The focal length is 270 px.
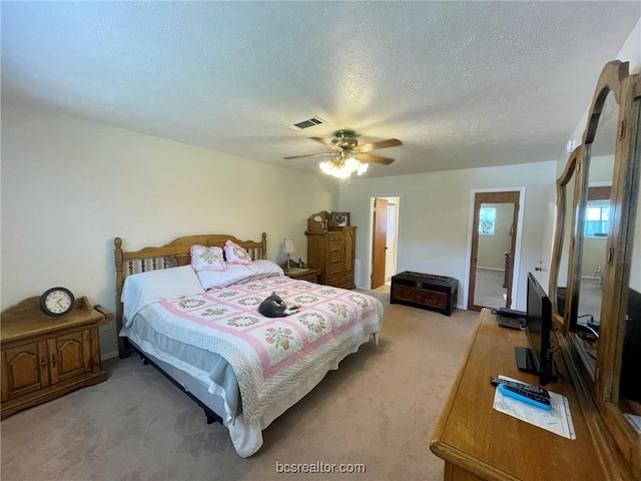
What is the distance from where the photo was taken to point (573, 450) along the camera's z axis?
0.88 metres

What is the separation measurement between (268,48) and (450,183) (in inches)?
165

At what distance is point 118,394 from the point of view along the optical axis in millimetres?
2316

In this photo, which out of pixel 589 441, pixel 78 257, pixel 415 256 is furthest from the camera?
pixel 415 256

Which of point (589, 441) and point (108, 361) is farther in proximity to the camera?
point (108, 361)

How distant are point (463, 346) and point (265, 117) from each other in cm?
345

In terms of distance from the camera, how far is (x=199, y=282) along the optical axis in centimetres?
318

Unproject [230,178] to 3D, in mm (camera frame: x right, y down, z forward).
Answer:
(-1331, -915, 3955)

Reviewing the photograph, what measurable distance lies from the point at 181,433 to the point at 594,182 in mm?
3030

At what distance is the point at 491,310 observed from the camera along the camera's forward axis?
237 cm

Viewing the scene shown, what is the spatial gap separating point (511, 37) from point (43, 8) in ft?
7.21

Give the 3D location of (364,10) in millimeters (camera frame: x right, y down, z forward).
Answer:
(189, -997, 1155)

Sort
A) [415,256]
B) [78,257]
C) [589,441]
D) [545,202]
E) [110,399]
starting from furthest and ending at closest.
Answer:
[415,256] → [545,202] → [78,257] → [110,399] → [589,441]

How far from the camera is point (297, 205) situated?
5.14m

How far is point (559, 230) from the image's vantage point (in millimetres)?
2047

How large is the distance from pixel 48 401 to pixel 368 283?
498 centimetres

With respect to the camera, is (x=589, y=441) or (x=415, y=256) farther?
(x=415, y=256)

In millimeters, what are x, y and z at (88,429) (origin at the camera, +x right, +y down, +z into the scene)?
(-1680, 1368, 1930)

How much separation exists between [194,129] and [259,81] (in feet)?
4.62

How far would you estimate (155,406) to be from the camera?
7.14ft

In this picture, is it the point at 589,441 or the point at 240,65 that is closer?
the point at 589,441

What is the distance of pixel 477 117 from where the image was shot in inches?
91.3

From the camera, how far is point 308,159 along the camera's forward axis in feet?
13.4
